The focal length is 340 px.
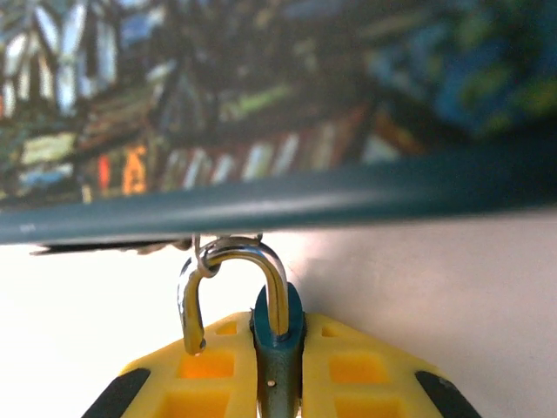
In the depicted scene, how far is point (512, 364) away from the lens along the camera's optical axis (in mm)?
72

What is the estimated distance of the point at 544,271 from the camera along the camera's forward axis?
0.232 ft

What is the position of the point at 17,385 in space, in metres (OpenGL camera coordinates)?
(-0.129, -0.089, -0.169)

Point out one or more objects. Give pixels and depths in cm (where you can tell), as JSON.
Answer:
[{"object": "silvery shackle", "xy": [234, 253], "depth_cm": 6.7}, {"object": "blue painted tin", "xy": [288, 205]}, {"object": "padlock", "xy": [277, 317], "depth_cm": 7.1}]

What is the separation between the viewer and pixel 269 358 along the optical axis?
2.81 inches

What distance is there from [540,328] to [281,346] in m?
0.054

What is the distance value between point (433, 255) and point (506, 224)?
1.7cm

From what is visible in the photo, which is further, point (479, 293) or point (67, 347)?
point (67, 347)

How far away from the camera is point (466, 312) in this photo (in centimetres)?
7.7

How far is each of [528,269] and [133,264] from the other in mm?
126

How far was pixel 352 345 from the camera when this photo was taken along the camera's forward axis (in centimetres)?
7.3

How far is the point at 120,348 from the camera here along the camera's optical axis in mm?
134

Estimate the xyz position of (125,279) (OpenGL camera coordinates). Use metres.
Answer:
(-0.060, -0.029, -0.135)

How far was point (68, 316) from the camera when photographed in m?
0.153

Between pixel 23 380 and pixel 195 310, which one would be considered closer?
pixel 195 310

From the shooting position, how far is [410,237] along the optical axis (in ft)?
0.276

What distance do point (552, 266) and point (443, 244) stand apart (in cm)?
2.1
